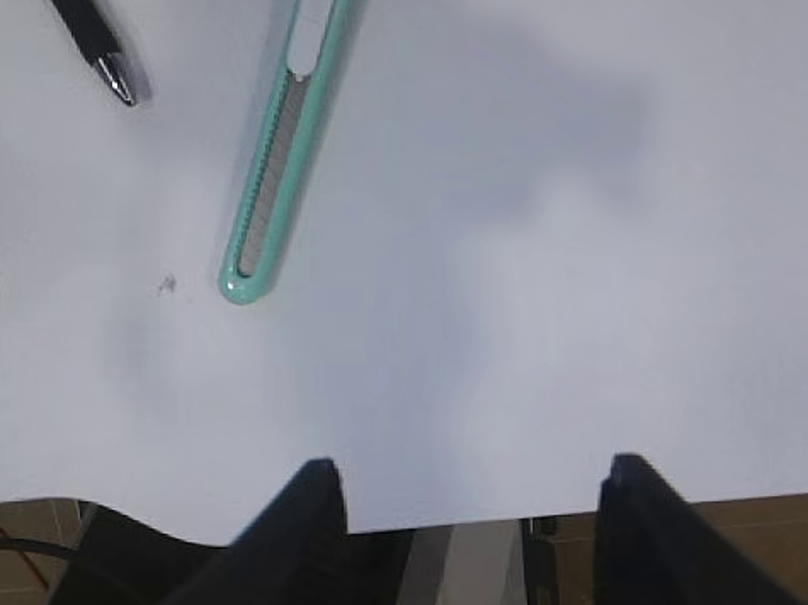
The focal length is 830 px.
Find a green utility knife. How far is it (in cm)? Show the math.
Location: (286, 147)
Opposite edges: (267, 107), (321, 122)
Apparent size = √((321 - 267)² + (122 - 107)²) = 56 px
Physical size ≈ 1.8 cm
Depth = focal length × physical size / apparent size = 830 × 1.8 / 56 = 26.7 cm
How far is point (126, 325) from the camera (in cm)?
29.3
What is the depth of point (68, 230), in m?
0.287
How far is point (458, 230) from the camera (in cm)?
27.8
